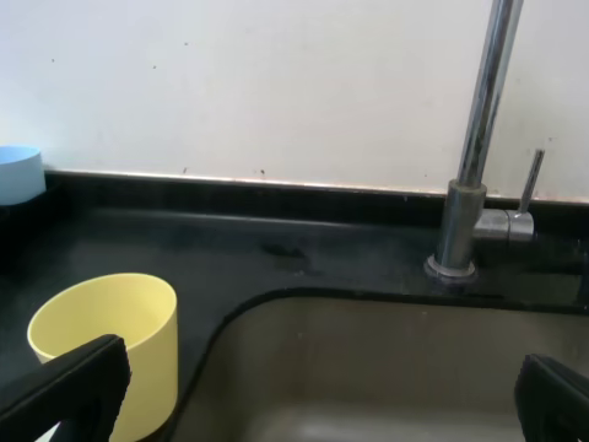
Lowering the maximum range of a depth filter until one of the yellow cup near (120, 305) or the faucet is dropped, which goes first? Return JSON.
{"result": "the faucet"}

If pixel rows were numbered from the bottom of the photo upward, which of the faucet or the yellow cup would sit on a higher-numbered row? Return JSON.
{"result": "the faucet"}

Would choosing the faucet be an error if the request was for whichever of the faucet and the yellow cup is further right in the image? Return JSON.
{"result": "no"}

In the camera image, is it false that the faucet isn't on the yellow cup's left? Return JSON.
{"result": "no"}

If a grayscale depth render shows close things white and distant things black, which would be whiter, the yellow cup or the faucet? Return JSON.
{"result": "the yellow cup"}

